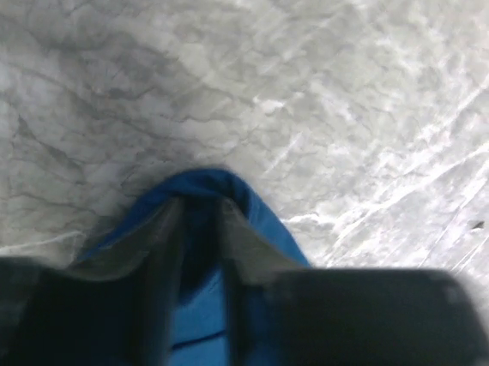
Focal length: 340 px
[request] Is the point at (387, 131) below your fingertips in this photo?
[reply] No.
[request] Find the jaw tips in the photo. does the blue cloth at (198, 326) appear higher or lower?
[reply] In the photo, the blue cloth at (198, 326) appears lower than the jaw tips.
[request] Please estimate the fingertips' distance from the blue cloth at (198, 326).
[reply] 9.8 centimeters in a straight line.
